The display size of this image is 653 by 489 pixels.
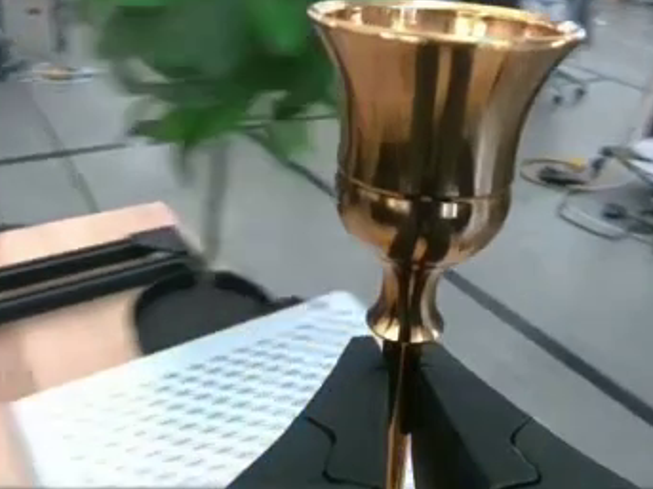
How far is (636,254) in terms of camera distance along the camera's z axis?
107.73 inches

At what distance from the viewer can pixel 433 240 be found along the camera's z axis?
3.53 inches

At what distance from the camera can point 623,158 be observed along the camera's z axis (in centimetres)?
330.5

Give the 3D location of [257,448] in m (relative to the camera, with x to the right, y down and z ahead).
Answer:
(-0.036, 0.108, 0.328)

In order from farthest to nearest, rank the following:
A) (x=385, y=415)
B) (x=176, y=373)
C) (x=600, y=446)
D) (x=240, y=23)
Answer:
(x=600, y=446) > (x=176, y=373) > (x=240, y=23) > (x=385, y=415)

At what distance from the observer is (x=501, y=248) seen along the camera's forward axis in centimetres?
264.4

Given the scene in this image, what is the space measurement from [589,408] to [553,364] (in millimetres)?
201

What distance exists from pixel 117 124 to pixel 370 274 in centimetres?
187.4

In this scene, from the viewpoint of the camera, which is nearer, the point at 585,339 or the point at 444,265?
the point at 444,265

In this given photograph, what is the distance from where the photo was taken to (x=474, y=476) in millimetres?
62

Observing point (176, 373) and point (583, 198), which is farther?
point (583, 198)

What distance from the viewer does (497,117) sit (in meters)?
0.083

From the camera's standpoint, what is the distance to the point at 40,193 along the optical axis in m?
2.741

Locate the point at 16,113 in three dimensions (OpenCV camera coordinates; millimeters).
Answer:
(-1707, -722, 3465)

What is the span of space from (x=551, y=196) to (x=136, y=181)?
6.736 feet

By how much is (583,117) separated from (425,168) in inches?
169.46

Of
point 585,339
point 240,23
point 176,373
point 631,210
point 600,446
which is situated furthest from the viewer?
point 631,210

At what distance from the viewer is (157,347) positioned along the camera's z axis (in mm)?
493

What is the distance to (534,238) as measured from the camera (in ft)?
9.063

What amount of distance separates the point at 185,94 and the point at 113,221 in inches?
19.89

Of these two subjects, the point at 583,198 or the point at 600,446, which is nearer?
the point at 600,446

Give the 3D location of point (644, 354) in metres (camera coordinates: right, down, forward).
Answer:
(1.097, 0.381, 2.101)

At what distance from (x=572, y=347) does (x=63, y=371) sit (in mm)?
1888
